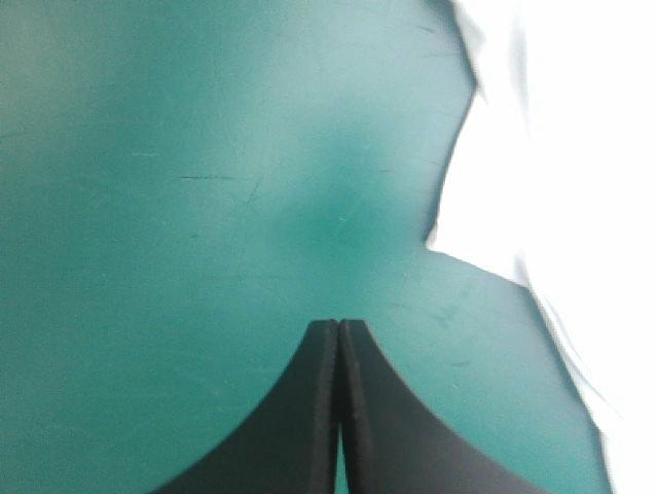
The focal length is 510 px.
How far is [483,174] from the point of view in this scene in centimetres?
19.7

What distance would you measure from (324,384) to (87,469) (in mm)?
201

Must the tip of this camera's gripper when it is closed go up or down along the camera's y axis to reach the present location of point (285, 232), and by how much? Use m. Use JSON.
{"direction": "up", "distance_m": 0.029}

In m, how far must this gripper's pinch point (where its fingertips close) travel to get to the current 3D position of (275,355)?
0.104

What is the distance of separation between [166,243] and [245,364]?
2.46 inches

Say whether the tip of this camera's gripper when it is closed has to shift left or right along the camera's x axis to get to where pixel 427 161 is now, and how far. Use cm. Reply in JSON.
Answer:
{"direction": "right", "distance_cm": 3.8}

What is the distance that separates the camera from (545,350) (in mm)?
216

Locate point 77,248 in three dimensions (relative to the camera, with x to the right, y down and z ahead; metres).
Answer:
(-0.104, 0.011, 0.212)

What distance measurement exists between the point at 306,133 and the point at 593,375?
154 millimetres

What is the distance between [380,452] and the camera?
2.67 inches

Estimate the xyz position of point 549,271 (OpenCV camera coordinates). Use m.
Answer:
(0.089, 0.019, 0.204)

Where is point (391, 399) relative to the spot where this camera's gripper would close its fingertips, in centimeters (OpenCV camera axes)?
(0.9, -0.3, -3.9)

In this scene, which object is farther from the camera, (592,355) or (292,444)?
(592,355)

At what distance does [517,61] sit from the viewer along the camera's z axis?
18.2 cm

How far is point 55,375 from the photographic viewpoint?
0.739 ft

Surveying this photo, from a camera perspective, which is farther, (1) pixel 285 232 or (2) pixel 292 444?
(1) pixel 285 232

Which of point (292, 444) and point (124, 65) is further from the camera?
point (124, 65)

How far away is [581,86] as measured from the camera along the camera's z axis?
189mm

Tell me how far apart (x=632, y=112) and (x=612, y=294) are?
7.2 centimetres

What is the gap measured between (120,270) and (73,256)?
2.0cm

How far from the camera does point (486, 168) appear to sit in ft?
0.643

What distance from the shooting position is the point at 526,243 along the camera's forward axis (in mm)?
202

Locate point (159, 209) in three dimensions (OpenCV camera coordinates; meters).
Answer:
(-0.068, -0.006, 0.207)

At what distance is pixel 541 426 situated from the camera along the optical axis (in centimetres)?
22.4

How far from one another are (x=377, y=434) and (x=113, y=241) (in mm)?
170
